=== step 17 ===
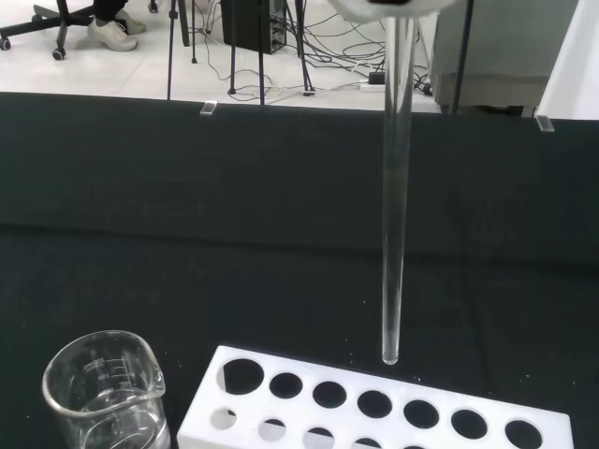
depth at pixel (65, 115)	84.9cm
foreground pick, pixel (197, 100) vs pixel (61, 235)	Pixel (61, 235)
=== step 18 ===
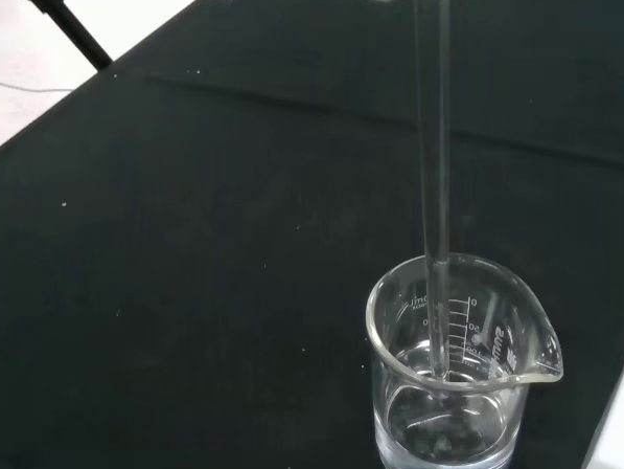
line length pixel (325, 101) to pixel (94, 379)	30.3cm
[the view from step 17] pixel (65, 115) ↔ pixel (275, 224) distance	41.1cm
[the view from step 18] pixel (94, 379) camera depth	36.0cm
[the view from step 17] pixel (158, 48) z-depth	302.5cm
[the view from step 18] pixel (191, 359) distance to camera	36.4cm
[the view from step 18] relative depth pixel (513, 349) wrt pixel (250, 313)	-11.5cm
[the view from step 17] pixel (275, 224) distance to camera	64.5cm
